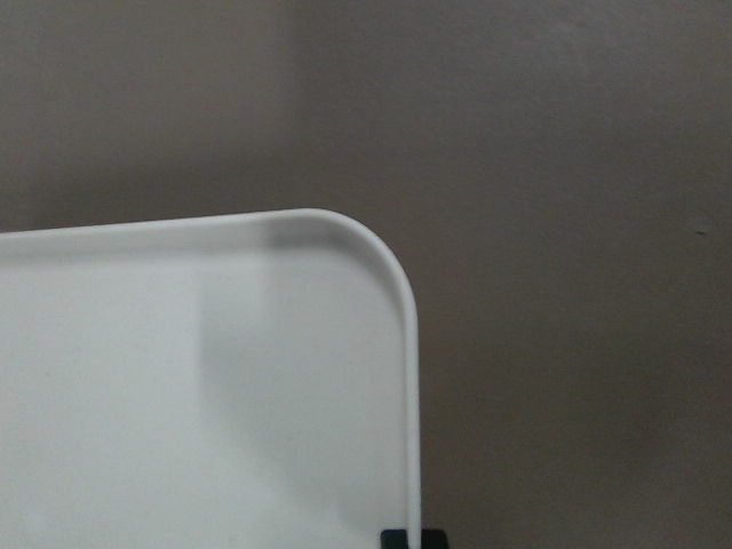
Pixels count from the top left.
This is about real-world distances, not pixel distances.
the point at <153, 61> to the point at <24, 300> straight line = 141 millimeters
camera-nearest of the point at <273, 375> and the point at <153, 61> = The point at <273, 375>
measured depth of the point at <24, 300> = 211 millimeters
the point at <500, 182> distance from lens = 236 millimeters
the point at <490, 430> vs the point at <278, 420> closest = The point at <278, 420>
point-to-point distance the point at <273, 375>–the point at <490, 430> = 110 millimeters
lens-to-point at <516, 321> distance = 235 millimeters
